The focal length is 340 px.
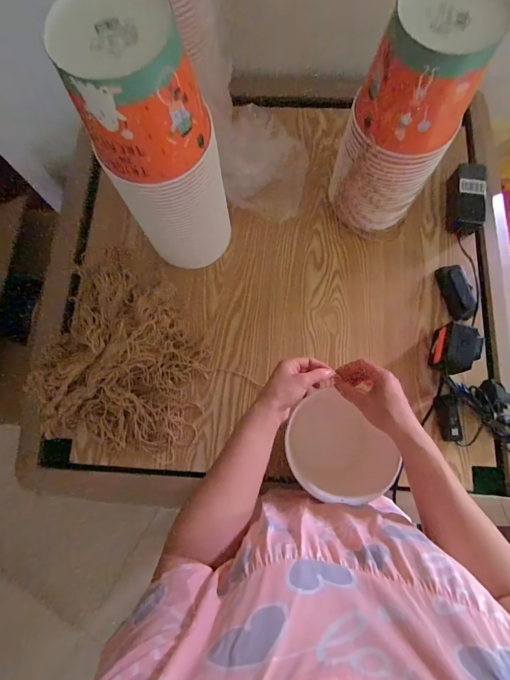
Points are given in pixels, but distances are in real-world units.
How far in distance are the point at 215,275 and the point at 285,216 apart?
0.186 metres

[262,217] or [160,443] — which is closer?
[160,443]

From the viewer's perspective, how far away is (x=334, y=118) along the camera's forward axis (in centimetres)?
75.5

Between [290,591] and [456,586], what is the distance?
5.45 inches

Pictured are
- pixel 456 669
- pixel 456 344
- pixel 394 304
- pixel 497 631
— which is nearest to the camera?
pixel 456 669

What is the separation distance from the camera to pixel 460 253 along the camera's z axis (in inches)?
26.11

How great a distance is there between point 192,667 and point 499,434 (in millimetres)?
595

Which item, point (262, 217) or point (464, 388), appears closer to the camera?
point (464, 388)

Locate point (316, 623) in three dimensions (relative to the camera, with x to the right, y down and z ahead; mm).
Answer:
(45, 206, 247)

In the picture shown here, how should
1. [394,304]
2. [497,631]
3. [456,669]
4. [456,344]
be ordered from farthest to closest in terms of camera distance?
[394,304] > [456,344] > [497,631] > [456,669]

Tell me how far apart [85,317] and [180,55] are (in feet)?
1.420

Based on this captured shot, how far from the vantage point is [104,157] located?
420mm

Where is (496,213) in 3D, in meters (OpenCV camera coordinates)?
(0.504, -0.264, 0.712)

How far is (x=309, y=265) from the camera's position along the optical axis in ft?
2.229

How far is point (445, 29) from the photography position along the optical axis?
40.0cm

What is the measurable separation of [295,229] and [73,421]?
550 mm

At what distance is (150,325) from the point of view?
0.619m

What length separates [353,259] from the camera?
0.691 metres

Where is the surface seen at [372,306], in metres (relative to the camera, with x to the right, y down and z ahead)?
(0.231, -0.067, 0.669)

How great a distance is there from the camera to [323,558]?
31.2cm

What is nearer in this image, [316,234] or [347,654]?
[347,654]

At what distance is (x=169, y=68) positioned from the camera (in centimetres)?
34.0

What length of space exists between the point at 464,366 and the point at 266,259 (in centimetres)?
40.5
